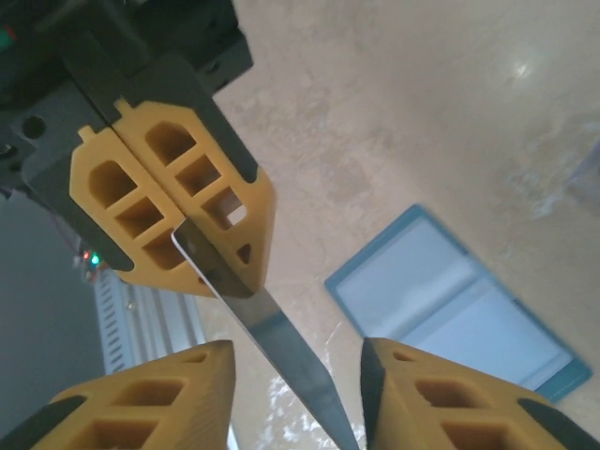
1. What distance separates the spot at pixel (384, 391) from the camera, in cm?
7.3 centimetres
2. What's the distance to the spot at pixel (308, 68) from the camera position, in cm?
43.9 centimetres
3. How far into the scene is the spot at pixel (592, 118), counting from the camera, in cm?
27.9 centimetres
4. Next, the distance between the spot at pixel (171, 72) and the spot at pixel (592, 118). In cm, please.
31.8 centimetres
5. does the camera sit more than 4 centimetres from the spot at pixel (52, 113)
yes
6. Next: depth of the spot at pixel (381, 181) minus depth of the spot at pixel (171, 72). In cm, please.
24.4 centimetres
